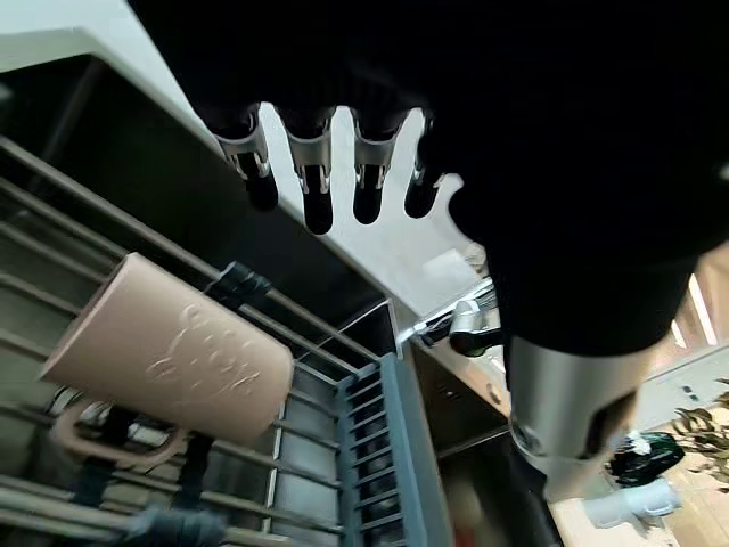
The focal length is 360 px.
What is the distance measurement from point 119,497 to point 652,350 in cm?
22.6

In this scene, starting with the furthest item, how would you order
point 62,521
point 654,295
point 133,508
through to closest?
point 133,508 > point 62,521 > point 654,295

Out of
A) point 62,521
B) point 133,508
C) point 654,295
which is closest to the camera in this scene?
point 654,295

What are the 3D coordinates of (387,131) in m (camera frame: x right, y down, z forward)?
(0.006, -0.062, 0.136)

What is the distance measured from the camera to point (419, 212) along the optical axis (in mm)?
190

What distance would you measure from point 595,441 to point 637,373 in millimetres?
22

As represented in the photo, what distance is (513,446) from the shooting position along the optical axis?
96mm

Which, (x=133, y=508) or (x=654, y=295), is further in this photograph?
(x=133, y=508)

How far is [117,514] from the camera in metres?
0.135

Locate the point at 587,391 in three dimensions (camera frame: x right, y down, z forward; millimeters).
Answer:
(44, 20, 73)

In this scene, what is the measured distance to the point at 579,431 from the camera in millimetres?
80

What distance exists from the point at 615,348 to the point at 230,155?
15.0 cm

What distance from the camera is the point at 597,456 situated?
8.5 cm

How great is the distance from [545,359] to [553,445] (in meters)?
0.028

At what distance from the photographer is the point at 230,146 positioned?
0.140 metres

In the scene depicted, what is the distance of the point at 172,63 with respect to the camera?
6.8cm

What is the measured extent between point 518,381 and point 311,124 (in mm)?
114

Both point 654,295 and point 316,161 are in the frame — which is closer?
point 654,295

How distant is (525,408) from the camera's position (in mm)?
84

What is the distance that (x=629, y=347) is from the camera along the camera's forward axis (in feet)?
0.211

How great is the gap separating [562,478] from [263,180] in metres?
0.164

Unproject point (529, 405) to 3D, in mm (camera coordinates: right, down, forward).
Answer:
(36, 26, 83)
